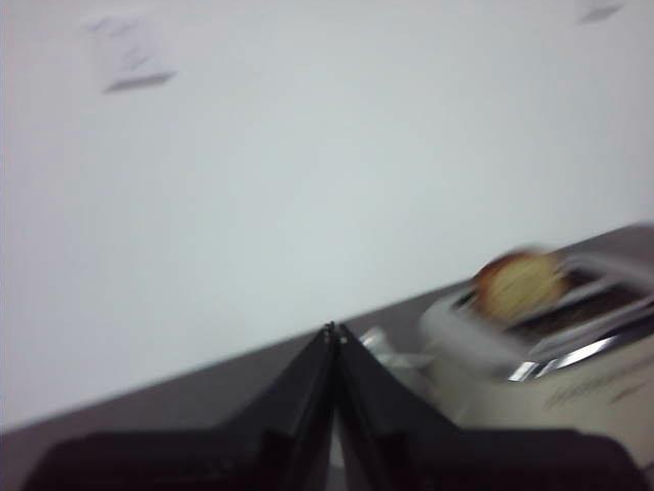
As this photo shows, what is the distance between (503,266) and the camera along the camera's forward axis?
47.0 cm

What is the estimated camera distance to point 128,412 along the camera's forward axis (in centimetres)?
72.7

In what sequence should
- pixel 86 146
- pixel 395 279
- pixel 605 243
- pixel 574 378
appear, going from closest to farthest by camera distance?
pixel 574 378, pixel 86 146, pixel 395 279, pixel 605 243

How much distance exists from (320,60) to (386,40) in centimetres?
11.9

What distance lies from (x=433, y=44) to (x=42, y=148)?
63.1 centimetres

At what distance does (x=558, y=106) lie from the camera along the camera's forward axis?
911mm

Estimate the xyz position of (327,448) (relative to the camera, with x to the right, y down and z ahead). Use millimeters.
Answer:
(0, 52, 121)

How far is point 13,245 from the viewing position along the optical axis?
674 millimetres

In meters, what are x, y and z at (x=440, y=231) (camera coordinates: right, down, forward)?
(0.221, -0.028, 0.906)

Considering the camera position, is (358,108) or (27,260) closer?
(27,260)

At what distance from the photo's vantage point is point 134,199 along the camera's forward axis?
713 millimetres

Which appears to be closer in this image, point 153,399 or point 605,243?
point 153,399

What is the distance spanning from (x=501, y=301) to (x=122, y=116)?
57.2 centimetres

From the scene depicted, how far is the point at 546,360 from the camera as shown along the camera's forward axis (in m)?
0.378

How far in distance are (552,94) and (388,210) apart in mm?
397

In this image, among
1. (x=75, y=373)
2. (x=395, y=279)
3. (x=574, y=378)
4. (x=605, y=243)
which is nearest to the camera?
(x=574, y=378)

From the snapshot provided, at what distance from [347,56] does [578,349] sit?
1.886ft

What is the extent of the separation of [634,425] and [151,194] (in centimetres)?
67.0

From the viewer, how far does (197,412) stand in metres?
0.697

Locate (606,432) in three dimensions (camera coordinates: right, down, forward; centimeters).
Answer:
(25.0, 16.8, 41.5)

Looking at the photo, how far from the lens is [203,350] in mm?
805

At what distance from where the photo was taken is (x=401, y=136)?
2.709 feet

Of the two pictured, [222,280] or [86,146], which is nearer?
[86,146]
